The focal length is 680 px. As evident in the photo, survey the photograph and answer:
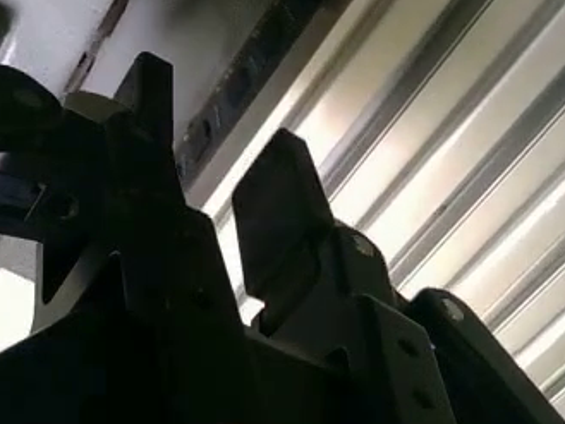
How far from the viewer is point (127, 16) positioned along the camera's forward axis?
0.17 m

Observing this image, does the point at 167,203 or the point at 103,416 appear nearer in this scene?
the point at 103,416

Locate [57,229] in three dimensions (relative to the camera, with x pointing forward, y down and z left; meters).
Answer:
(0.102, 0.003, 0.035)

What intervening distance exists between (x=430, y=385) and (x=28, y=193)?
61 mm

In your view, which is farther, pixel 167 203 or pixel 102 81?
pixel 102 81

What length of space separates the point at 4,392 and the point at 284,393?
32 mm

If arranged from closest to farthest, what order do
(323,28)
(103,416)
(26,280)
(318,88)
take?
(103,416), (323,28), (318,88), (26,280)

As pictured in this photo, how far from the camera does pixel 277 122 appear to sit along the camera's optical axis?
0.20 metres

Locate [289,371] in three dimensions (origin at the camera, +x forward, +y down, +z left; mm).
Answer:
(86, 19, -1)

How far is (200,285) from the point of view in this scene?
84 millimetres

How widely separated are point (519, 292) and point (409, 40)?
100 mm

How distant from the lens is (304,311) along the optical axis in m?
0.11

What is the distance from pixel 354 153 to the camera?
0.675ft

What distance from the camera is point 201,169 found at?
18.6 cm

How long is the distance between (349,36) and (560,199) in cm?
8.7

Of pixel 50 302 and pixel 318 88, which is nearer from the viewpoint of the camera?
pixel 50 302

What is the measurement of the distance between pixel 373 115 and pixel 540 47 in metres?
0.05

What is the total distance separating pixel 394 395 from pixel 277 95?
102 millimetres

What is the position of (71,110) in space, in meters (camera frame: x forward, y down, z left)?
(0.111, -0.017, 0.036)

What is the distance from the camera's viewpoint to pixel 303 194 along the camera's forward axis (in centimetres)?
13.1

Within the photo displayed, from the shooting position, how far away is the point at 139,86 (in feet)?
0.41

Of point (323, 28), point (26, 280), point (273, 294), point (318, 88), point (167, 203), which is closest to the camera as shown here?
point (167, 203)

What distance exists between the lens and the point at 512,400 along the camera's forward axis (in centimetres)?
10.1
